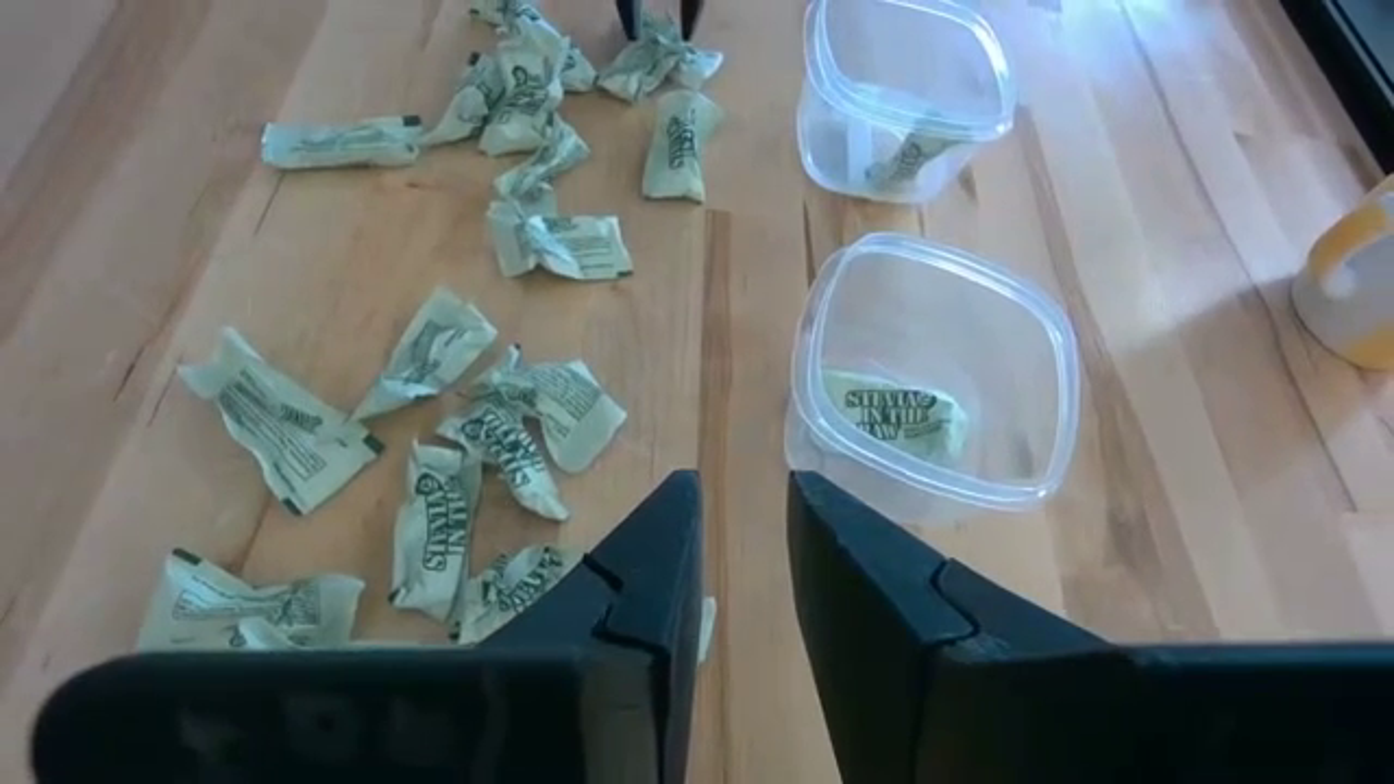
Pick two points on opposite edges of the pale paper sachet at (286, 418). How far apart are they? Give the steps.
True size ≈ 5.9 cm
Edge pixels: (222, 340), (341, 485)
Size in pixels = √((341 − 222)² + (485 − 340)²) = 188 px
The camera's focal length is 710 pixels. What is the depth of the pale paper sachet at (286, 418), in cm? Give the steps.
Distance = focal length × true size / size in pixels = 710 × 5.9 / 188 = 22.3 cm
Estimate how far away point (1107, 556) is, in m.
0.256
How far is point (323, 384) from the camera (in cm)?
23.2
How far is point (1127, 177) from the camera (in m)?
0.365
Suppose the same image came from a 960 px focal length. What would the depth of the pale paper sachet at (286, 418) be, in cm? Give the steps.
Distance = focal length × true size / size in pixels = 960 × 5.9 / 188 = 30.1 cm
